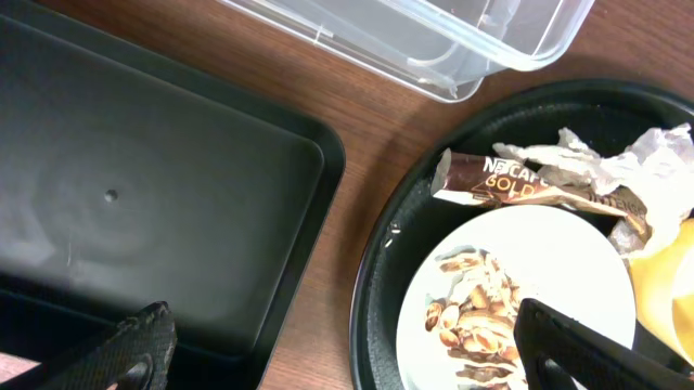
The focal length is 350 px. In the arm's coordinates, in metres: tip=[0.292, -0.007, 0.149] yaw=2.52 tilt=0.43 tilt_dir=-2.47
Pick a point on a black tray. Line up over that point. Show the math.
Black tray: pixel (605, 108)
Going straight down, the gripper lands at: (319, 234)
Gap right in the picture ≈ 0.227 m
Gap up in the picture ≈ 0.096 m
Picture right, in the arm's axes = (cos(yaw), sin(yaw)) = (cos(2.52), sin(2.52)) = (-0.813, 0.582)
Picture up, in the arm's axes = (-sin(yaw), cos(yaw)) = (-0.582, -0.813)
Move = gap right × picture right + gap up × picture up = 0.227 × (-0.813, 0.582) + 0.096 × (-0.582, -0.813) = (-0.240, 0.054) m
Goal = tip + move = (0.292, -0.007) + (-0.240, 0.054) = (0.052, 0.047) m
Distance to move = √((-0.240)² + 0.054²) = 0.246 m
Lined up already (within 0.02 m)? 0.246 ≥ 0.02, so no
